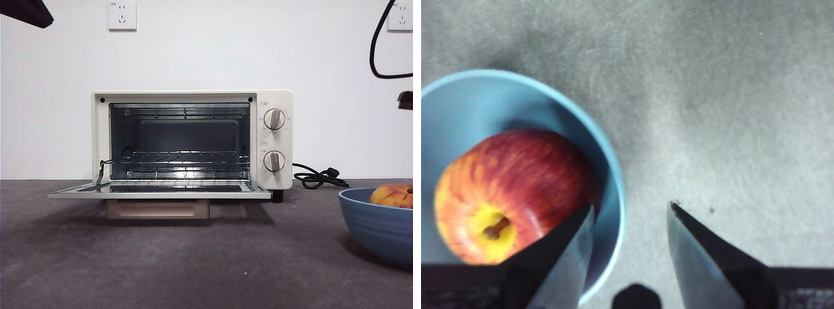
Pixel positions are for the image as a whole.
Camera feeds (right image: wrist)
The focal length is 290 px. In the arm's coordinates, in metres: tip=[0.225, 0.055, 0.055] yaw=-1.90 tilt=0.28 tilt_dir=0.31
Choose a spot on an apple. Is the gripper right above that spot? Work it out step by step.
Apple: pixel (511, 192)
Going straight down, the gripper lands at: (632, 209)
Error right in the image ≈ -0.046 m
Error up in the image ≈ 0.012 m
Image right, in the arm's axes = (cos(yaw), sin(yaw)) = (cos(-1.90), sin(-1.90)) = (-0.323, -0.946)
Image up, in the arm's axes = (-sin(yaw), cos(yaw)) = (0.946, -0.323)
Move = error right * image right + error up * image up = -0.046 * (-0.323, -0.946) + 0.012 * (0.946, -0.323) = (0.026, 0.040) m
New position = tip + move = (0.225, 0.055) + (0.026, 0.040) = (0.251, 0.095) m
Distance to move = sqrt(0.026^2 + 0.040^2) = 0.048 m
Lined up (within 0.02 m)? 0.048 >= 0.02, so no
